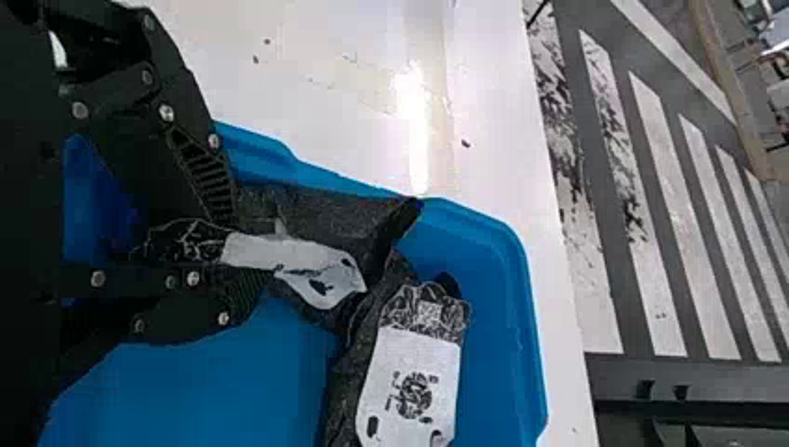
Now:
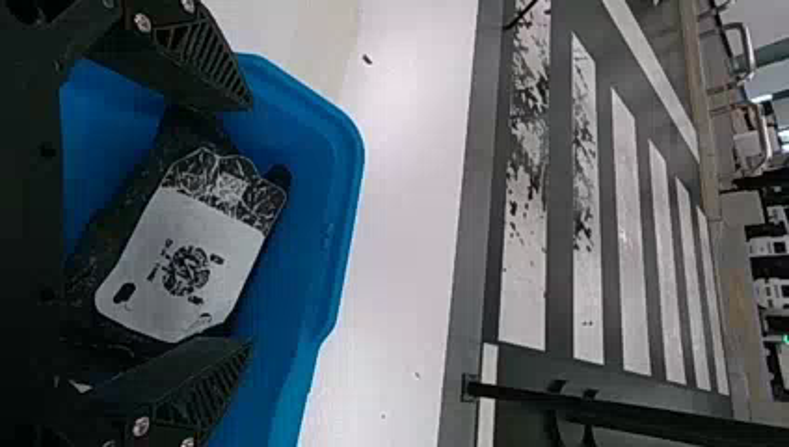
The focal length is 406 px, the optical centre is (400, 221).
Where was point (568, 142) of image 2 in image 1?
[599, 136]
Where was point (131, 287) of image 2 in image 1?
[374, 420]
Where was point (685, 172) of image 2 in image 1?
[724, 138]
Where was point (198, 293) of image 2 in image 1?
[426, 413]
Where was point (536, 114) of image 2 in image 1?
[562, 117]
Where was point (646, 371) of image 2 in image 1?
[734, 355]
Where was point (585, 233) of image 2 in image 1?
[636, 224]
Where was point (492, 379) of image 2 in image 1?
hidden
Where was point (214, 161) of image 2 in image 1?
[412, 293]
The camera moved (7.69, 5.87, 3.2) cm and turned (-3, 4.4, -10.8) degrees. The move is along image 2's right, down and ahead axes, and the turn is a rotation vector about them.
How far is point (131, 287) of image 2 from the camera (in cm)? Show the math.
In image 1: (374, 420)
Lens distortion: small
Corrected for the turn = (374, 420) rotated by (3, -4.4, 10.8) degrees = (309, 385)
Parallax in x = 309 - 131 = 178 px
Pixels from centre = 309 - 400 = -91 px
Depth = (focal length · move right - pixels from centre · move ahead) / parallax = (406 · 7.69 - (-91) · 3.2) / 178 = (3122.14 - (-291.2)) / 178 = 3413.34 / 178 = 19.2 cm
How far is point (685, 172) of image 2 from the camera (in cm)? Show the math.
In image 1: (724, 138)
Lens distortion: small
Corrected for the turn = (724, 138) rotated by (3, -4.4, 10.8) degrees = (689, 178)
Parallax in y = 178 - 172 = 6 px, too small to triangulate
Estimated depth ≈ 486.5 cm
